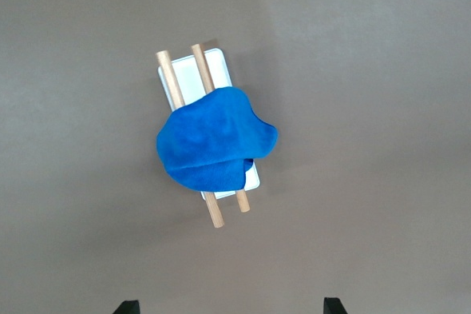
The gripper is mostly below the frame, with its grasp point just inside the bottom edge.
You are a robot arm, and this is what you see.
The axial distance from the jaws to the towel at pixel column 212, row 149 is 0.24 metres.
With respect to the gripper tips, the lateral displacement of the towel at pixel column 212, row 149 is 0.04 metres to the left.
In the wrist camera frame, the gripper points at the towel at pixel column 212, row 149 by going up.
